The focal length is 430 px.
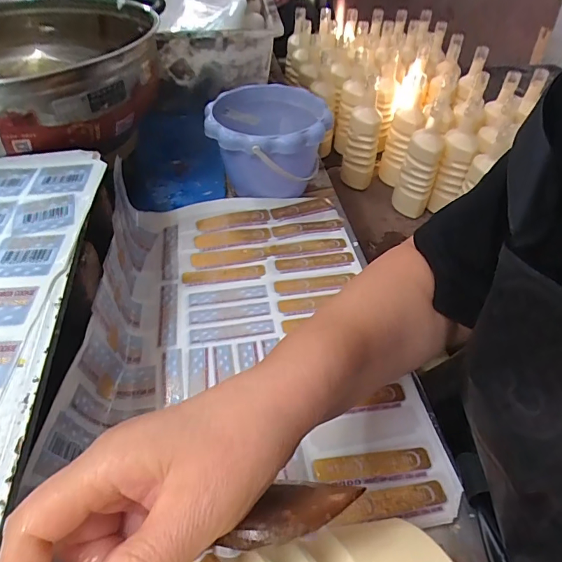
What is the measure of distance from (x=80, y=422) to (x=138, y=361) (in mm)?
88

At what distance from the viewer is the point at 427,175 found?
95.2 centimetres

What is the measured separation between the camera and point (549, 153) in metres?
0.224

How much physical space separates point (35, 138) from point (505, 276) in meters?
0.408

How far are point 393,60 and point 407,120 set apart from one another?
0.299 metres

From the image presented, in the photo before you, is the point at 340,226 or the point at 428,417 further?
the point at 340,226

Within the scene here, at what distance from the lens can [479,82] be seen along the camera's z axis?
996mm

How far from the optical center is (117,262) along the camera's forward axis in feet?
1.311

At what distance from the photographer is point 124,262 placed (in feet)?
1.410

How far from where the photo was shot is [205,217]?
1.724 feet

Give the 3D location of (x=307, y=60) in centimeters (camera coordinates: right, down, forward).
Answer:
(8.4, -68.8, 133.6)

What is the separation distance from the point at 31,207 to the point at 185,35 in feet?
1.342

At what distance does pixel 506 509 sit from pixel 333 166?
1104 mm

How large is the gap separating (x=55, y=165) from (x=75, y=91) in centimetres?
7.0

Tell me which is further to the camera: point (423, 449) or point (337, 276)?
point (337, 276)

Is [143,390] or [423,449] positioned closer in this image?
[423,449]

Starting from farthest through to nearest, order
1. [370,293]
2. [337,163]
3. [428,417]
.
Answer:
[337,163] → [428,417] → [370,293]

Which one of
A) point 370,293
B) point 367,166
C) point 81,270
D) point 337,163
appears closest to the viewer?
point 370,293

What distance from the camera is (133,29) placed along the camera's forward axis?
52.5 cm

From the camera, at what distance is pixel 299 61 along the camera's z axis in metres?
1.298

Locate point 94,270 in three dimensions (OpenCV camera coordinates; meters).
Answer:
(-0.151, -0.009, 0.345)

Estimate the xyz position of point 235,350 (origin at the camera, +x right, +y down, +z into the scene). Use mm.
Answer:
(-43, 67, 413)

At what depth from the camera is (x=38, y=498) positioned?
0.549 feet
